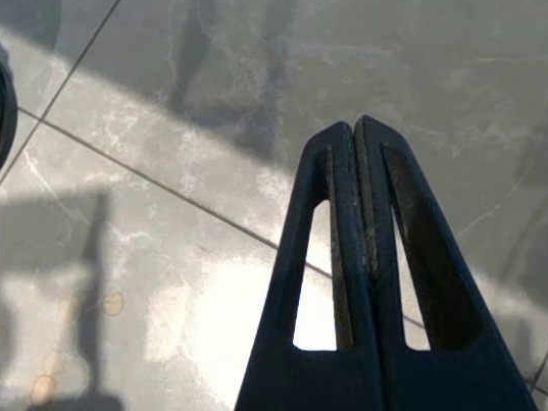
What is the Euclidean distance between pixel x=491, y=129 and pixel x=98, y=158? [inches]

About 17 in apart.

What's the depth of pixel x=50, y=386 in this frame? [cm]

The depth is 70 cm.

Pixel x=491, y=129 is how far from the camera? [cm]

Its depth is about 69 cm.

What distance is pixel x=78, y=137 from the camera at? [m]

Estimated at 0.75 m.

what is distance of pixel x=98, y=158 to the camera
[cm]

Approximately 74 cm.

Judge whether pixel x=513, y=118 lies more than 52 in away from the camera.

nope

